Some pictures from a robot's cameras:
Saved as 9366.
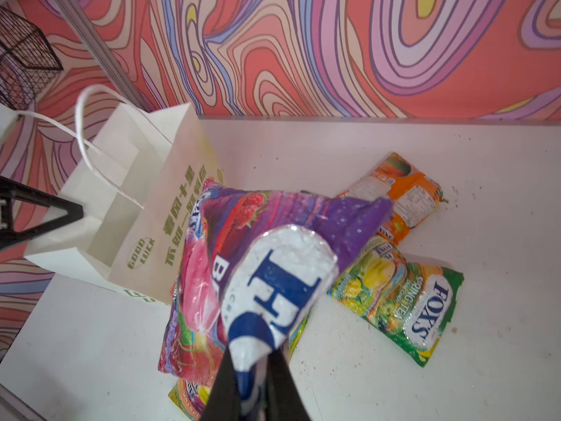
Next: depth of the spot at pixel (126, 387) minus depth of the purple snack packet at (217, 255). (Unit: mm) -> 291 mm
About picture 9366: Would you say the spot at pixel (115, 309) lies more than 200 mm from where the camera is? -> yes
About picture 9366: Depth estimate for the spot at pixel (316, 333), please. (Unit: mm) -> 386 mm
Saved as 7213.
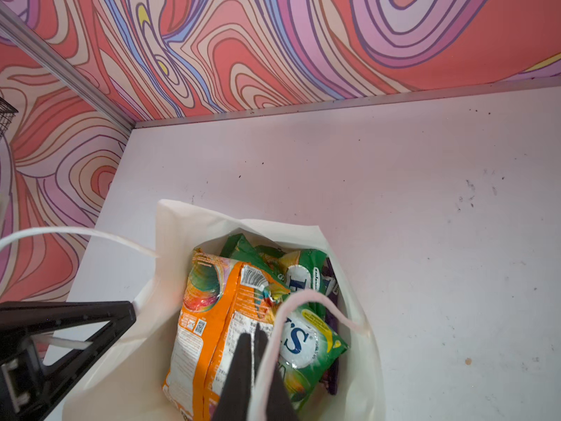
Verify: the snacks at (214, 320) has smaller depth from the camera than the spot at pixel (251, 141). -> yes
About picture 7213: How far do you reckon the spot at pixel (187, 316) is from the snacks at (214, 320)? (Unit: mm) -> 32 mm
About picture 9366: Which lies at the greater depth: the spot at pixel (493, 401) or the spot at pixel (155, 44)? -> the spot at pixel (155, 44)
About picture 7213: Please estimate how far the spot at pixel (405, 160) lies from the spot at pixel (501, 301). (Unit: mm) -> 217 mm
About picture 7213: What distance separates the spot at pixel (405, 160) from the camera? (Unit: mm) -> 428 mm
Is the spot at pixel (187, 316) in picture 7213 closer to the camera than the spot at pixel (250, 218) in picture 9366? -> no
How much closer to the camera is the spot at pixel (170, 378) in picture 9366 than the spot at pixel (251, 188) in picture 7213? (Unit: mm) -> 117 mm
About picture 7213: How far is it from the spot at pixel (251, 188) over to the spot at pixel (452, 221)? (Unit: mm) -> 335 mm
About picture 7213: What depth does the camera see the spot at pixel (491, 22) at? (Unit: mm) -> 380 mm
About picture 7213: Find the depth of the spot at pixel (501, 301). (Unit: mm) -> 337 mm
